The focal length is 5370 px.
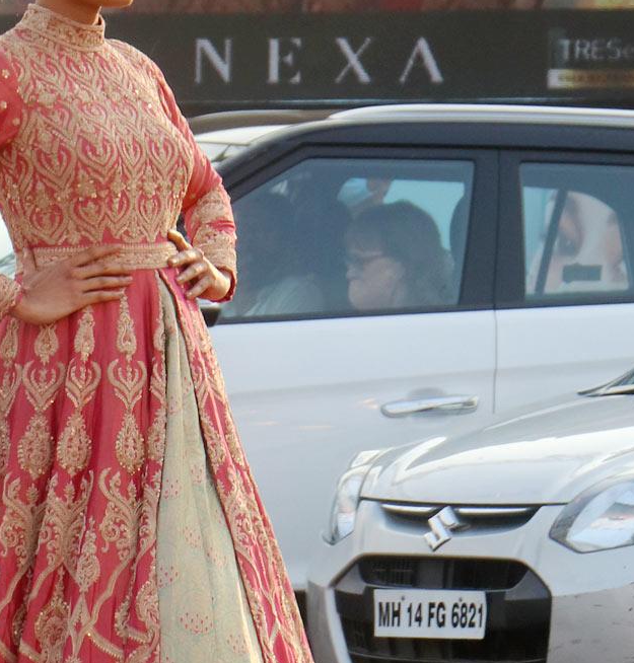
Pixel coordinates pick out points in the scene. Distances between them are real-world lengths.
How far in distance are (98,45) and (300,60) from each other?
2495 cm

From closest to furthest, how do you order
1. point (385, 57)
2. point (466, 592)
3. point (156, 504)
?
point (156, 504) → point (466, 592) → point (385, 57)

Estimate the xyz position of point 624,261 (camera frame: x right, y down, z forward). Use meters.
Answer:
(0.98, -0.22, 17.06)

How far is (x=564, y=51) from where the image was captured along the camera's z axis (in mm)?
32873

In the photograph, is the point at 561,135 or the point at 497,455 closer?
the point at 497,455

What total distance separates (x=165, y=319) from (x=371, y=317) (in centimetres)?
767

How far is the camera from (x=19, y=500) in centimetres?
840

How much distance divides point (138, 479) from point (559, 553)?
16.5 feet

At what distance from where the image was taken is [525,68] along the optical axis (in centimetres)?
3290

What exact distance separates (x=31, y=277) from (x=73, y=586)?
1.80 ft

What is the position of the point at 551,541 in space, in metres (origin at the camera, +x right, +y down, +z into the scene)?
(0.58, 0.52, 13.38)

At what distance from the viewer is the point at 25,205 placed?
8560 millimetres

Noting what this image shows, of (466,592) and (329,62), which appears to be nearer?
(466,592)

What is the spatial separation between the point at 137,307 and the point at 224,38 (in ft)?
82.8

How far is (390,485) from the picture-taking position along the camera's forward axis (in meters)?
14.2

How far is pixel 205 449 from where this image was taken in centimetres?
848

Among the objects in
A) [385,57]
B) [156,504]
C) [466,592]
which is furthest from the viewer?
[385,57]

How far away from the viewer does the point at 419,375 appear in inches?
637

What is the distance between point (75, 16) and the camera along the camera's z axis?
8607 millimetres

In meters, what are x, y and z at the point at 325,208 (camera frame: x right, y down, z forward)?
(0.02, -0.38, 16.48)

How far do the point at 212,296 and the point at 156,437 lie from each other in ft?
1.51

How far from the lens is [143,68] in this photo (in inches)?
348

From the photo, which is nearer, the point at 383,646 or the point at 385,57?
the point at 383,646
